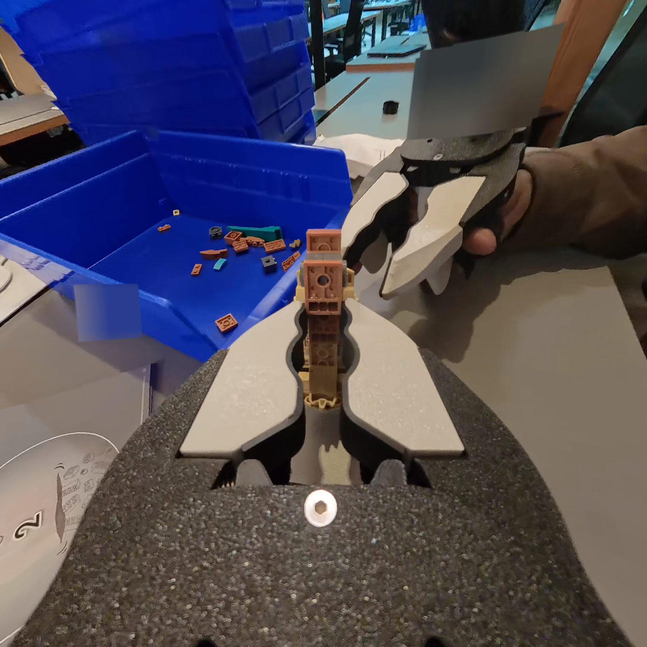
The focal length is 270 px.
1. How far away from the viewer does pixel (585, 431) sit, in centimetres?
Roughly 17.9 cm
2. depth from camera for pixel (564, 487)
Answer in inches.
Roughly 6.3 in
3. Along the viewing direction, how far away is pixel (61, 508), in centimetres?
Roughly 16.5 cm
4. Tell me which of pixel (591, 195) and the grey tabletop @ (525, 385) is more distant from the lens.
Pixel (591, 195)
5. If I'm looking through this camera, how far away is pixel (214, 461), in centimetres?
Roughly 6.2 cm
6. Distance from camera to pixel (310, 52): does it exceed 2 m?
Yes
